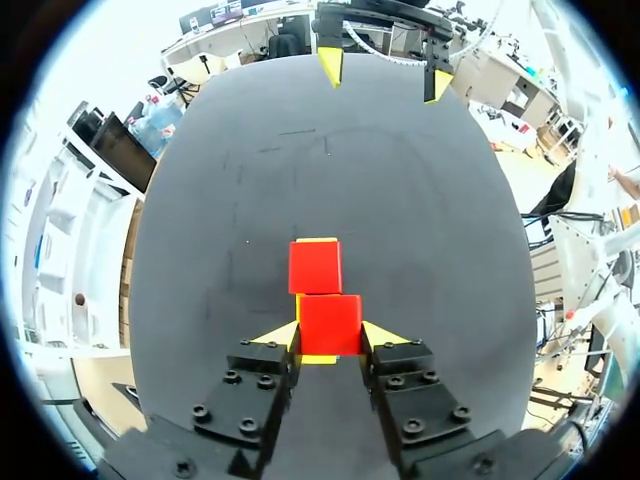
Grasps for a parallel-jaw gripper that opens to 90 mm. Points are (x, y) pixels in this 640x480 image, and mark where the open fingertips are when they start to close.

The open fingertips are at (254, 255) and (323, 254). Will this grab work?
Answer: No

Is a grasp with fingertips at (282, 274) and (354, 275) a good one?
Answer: Yes

